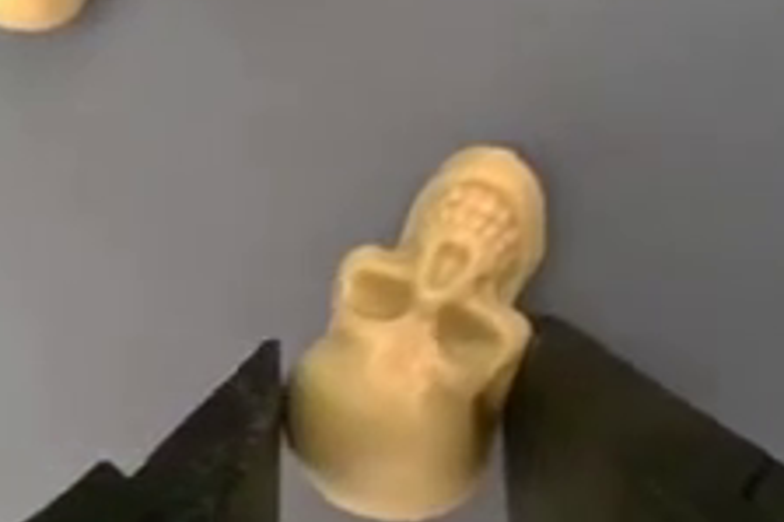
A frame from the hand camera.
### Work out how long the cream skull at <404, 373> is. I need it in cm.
3

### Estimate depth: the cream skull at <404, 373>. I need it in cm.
9

